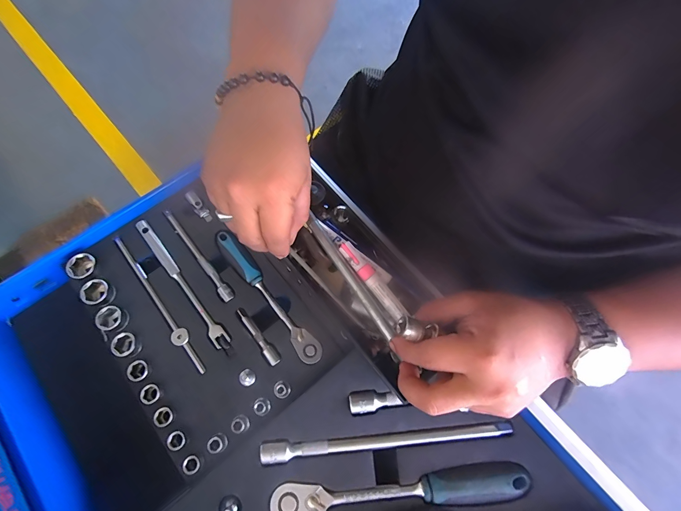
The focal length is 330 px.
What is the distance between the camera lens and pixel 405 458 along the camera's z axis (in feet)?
1.04

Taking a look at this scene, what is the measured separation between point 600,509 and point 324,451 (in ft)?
0.87

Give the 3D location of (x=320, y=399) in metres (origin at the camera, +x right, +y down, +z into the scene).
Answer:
(-0.020, 0.146, 0.332)

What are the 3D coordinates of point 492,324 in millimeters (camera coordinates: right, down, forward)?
(111, 50, 239)

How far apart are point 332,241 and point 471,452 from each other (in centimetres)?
24.9

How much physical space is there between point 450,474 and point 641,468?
1.28m

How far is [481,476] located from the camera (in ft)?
1.02

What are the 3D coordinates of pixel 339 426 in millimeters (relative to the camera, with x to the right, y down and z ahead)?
(-1, 170, 325)

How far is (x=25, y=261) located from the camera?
125.2cm

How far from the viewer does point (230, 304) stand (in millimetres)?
366

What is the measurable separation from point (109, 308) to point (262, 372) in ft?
0.59

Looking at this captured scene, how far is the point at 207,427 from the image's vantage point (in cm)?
32.0

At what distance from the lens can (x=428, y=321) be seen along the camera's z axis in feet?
0.89

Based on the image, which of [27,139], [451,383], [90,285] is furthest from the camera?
[27,139]

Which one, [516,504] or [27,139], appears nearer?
[516,504]

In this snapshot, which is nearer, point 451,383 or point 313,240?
point 451,383

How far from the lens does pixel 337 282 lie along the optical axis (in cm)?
33.0

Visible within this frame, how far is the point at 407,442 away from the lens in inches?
12.71

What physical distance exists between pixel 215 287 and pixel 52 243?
1370mm

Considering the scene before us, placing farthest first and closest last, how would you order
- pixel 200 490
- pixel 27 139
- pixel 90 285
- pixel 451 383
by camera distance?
pixel 27 139 → pixel 90 285 → pixel 200 490 → pixel 451 383

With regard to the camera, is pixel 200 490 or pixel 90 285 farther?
pixel 90 285

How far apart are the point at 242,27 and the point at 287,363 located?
314 millimetres

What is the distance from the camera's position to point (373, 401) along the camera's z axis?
332 millimetres
